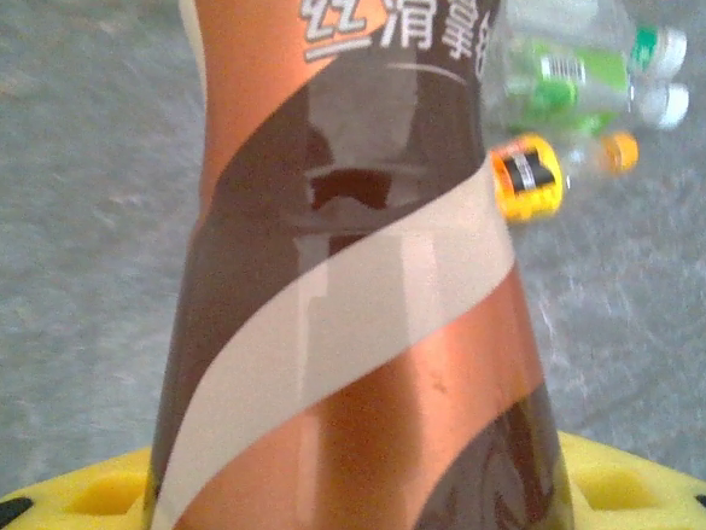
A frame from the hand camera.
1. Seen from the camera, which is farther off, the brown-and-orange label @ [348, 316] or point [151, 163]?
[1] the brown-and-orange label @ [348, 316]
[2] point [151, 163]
[2] point [151, 163]
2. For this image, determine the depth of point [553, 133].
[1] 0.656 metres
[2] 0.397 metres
[2] 0.397 metres
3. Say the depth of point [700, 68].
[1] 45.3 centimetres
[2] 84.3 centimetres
[1] 45.3 centimetres
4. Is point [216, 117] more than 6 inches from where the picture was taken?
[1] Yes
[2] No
[2] No
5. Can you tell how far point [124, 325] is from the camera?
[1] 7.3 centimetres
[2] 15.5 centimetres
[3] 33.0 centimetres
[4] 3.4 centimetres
[3] 33.0 centimetres
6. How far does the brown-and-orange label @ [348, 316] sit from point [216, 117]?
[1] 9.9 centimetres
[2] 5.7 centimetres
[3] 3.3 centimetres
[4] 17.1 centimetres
[3] 3.3 centimetres
